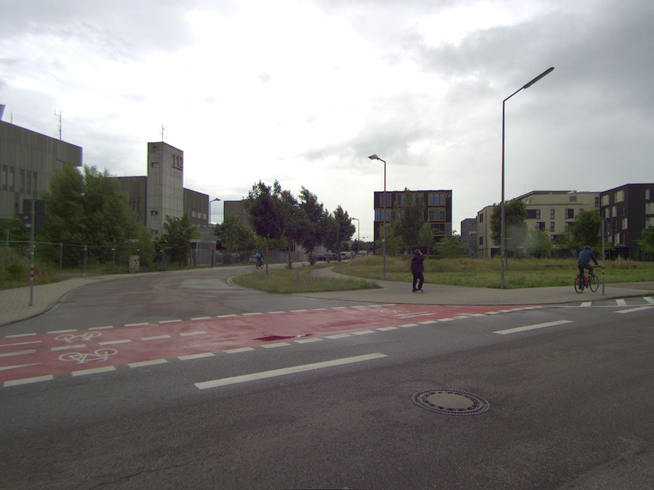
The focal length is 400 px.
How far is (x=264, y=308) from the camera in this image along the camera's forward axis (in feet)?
35.7

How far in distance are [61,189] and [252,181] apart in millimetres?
16895

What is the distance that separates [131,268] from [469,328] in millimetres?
29407

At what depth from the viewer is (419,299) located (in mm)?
13661

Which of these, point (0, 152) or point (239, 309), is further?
point (0, 152)

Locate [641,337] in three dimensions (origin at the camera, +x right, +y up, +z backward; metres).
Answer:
(5.81, -1.64, -7.44)

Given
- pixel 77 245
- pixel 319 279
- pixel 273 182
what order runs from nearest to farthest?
pixel 319 279, pixel 273 182, pixel 77 245

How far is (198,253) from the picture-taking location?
5338 centimetres

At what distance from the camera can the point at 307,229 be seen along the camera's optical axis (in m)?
38.3

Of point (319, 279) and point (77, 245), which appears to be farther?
point (77, 245)

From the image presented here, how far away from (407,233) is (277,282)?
62.9 ft

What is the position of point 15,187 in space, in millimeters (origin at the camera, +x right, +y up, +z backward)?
(-56247, 10011, -72579)

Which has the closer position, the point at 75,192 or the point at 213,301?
the point at 213,301

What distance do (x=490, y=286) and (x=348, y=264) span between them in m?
22.0

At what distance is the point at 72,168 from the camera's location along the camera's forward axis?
106ft

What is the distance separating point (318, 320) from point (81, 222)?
29.1 meters

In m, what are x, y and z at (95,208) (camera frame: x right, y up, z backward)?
(-19.23, 2.87, -33.36)

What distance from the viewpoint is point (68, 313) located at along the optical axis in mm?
10253

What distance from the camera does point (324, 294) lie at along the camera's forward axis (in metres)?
15.4

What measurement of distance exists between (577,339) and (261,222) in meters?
21.6

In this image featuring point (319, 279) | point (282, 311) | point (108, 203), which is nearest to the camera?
point (282, 311)

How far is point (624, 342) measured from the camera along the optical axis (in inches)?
274

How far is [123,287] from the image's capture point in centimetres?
1736
